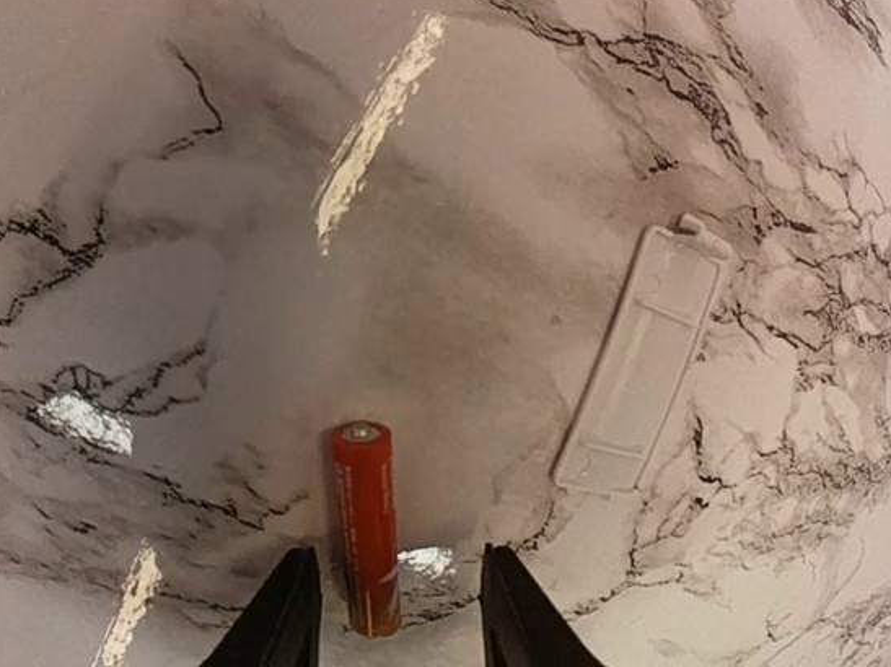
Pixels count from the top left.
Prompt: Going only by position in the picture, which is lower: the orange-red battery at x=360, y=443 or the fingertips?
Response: The fingertips.

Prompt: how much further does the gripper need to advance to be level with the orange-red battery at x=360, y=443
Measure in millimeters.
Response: Roughly 6 millimetres.

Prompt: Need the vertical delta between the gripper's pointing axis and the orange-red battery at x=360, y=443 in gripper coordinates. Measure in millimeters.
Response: 27 millimetres up.

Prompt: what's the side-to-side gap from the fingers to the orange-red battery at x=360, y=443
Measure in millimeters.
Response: 7 millimetres to the left.

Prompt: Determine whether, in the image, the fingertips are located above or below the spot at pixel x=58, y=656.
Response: Above.

